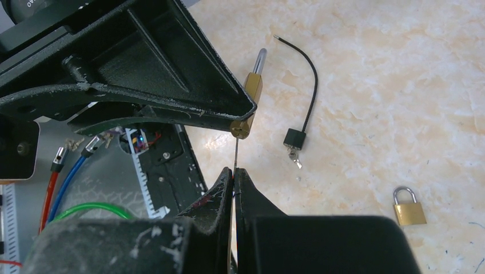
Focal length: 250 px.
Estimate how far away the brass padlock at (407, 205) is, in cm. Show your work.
Real size ≈ 5.7 cm
Edges: (402, 186), (412, 224)
Apparent size = √((412 − 402)² + (224 − 186)²) = 39 px
Distance = focal length × real size ÷ apparent size = 250 × 5.7 ÷ 39 = 36.5 cm
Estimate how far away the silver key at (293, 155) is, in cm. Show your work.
Real size ≈ 3.4 cm
Edges: (291, 148), (297, 166)
Apparent size = √((297 − 291)² + (166 − 148)²) = 19 px
Distance = focal length × real size ÷ apparent size = 250 × 3.4 ÷ 19 = 44.7 cm
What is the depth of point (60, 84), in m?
0.115
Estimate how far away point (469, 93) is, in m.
0.404
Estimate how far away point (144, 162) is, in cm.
53.2
